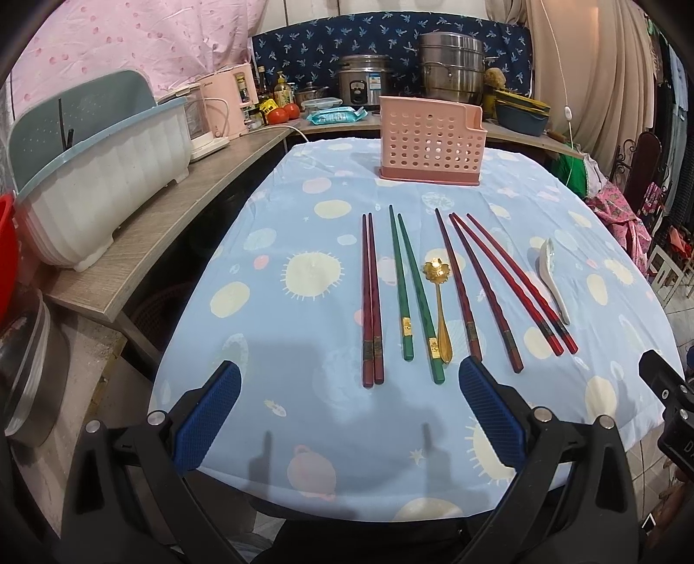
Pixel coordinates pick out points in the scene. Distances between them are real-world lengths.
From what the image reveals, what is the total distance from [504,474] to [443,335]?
131 millimetres

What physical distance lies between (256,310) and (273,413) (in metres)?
0.11

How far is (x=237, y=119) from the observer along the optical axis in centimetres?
68.4

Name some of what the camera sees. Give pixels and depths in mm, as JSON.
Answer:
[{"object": "pink holder", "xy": [430, 143], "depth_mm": 380}]

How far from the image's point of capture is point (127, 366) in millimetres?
273

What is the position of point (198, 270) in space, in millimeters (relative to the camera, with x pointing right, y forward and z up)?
(-406, 649, 29)

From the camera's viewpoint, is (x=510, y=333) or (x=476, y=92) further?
(x=476, y=92)

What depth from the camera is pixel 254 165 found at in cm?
60.1

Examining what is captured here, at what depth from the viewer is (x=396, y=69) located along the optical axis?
1013 millimetres

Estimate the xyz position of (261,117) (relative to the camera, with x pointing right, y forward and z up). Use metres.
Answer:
(-0.352, 0.900, 0.670)

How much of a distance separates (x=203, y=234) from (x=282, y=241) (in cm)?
51.1

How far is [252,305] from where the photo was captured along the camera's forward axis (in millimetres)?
259

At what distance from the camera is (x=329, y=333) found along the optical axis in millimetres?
229

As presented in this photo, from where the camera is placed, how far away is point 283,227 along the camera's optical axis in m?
0.35

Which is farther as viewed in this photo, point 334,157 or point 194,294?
point 334,157

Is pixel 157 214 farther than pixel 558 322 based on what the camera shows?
Yes

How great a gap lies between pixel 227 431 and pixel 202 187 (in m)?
0.40

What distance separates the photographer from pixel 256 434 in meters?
0.17
